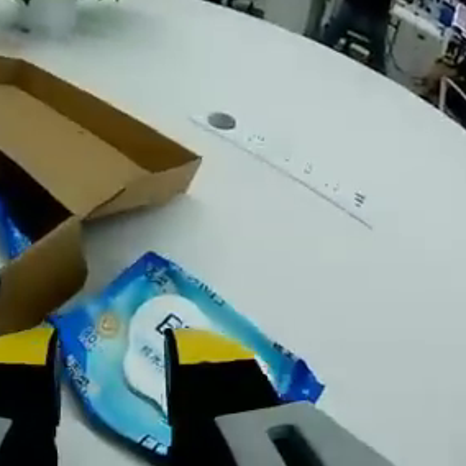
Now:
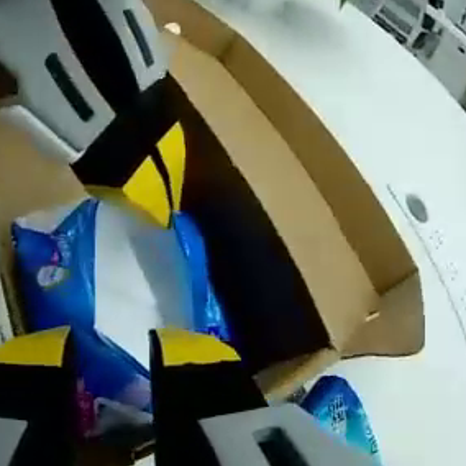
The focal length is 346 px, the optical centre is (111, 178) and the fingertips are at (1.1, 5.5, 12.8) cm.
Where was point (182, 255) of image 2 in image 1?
out of view
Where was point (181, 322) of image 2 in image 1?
out of view
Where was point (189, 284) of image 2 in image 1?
out of view
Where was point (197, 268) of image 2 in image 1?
out of view
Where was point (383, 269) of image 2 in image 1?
[158, 162]
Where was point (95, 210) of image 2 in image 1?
out of view
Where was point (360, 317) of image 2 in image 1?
[111, 193]
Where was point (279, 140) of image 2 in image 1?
[63, 119]
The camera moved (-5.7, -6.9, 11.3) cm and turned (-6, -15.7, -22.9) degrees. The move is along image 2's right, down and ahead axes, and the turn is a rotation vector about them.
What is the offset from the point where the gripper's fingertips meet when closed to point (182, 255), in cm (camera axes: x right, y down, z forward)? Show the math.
Same point in image 1: out of view, so can't triangulate
Estimated depth ≈ 16.3 cm
Right of the camera ≈ 3.5 cm
Down from the camera ≈ 3.8 cm
Offset = (right, down, depth) - fingertips = (3.5, 3.8, 16.3) - (1.1, 5.5, 12.8) = (2.4, -1.7, 3.5) cm
Is that point where the fingertips would close? no
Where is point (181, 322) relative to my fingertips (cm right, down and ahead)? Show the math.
Same point in image 1: out of view, so can't triangulate
Estimated depth ≈ 15.4 cm
Right of the camera ≈ 3.4 cm
Down from the camera ≈ 7.0 cm
Offset = (right, down, depth) - fingertips = (3.4, 7.0, 15.4) - (1.1, 5.5, 12.8) = (2.3, 1.5, 2.6) cm
Is that point where the fingertips would close? no
